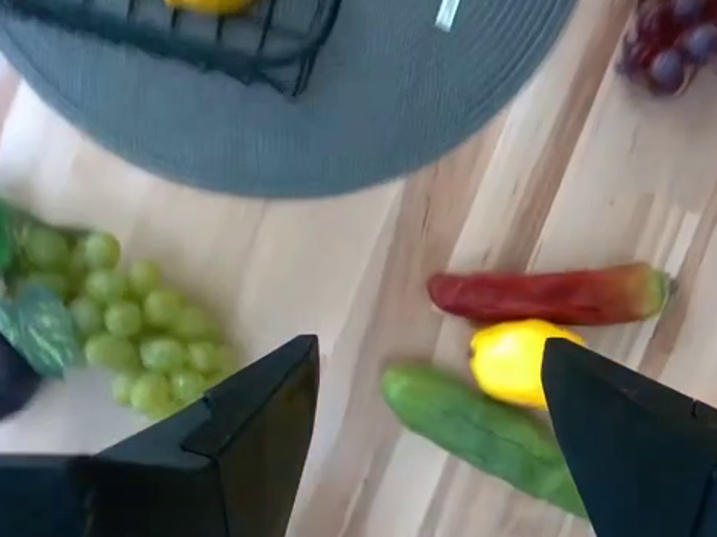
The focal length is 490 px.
[request] From the camera, how far is the cucumber at pixel column 477, row 435?
[reply] About 25.8 centimeters.
[request] I'm trying to figure out if the small lemon at pixel column 516, row 362 or point column 25, row 446 is closer to the camera. Which?
[reply] The small lemon at pixel column 516, row 362.
[request] If I'm looking through this camera, how far away is the dark red pepper at pixel column 553, row 294?
[reply] About 25.7 centimeters.
[request] what is distance of point column 117, row 197 to the camera
[reply] About 29.7 centimeters.
